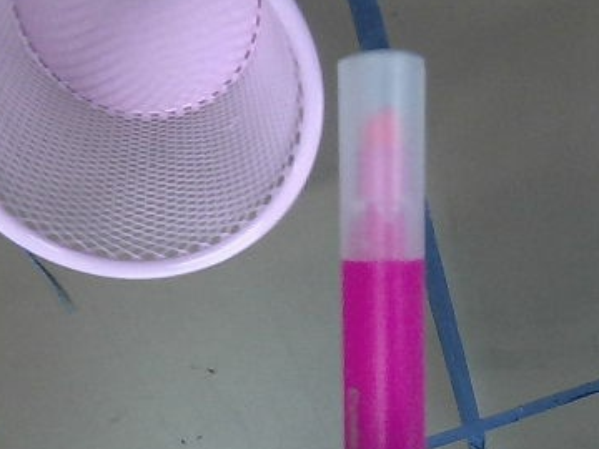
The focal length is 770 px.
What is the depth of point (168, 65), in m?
0.257
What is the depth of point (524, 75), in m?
0.289
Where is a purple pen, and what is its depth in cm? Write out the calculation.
Position in the image: (381, 82)
Opposite edges: (345, 388), (424, 388)
Size in the image = 424 − 345 = 79 px
Actual size ≈ 1.4 cm
Depth = focal length × actual size ÷ size in the image = 770 × 1.4 ÷ 79 = 13.6 cm
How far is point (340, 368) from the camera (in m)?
0.365
